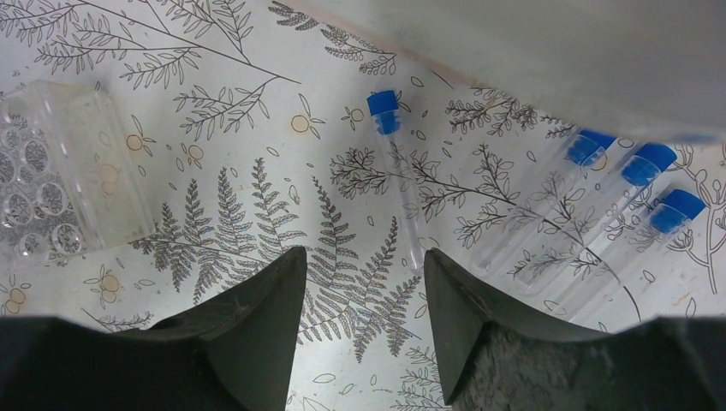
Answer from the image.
1. From the camera, how far is pixel column 674, row 240 (cm)?
The depth is 16 cm.
2. Identify the one closer to the camera: pixel column 603, row 273 or pixel column 545, row 359.
It's pixel column 545, row 359.
3. What's the depth to pixel column 531, row 300 (cm)?
Roughly 17 cm from the viewpoint.
4. What is the distance between pixel column 545, row 359 and pixel column 531, row 300, measured point to point (cm)?
Looks like 14 cm.
5. Find the depth of pixel column 245, row 362. [cm]
About 8 cm.
6. Find the distance between pixel column 11, row 179 and the camera. [cm]
Maybe 20 cm.
7. Depth estimate for pixel column 243, row 229, please. [cm]
19 cm.
